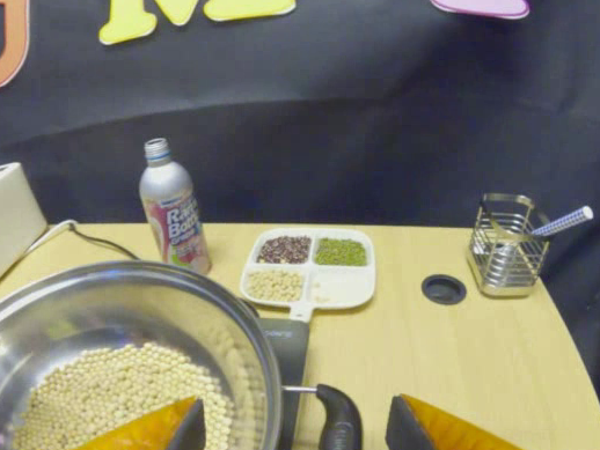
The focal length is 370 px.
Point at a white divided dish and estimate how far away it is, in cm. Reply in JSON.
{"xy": [334, 285], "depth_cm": 41.9}
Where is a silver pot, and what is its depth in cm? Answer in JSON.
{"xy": [108, 304], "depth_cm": 28.3}
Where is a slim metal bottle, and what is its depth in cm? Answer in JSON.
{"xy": [169, 204], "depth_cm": 39.9}
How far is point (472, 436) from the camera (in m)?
0.102
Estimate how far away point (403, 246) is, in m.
0.479
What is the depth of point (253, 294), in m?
0.419
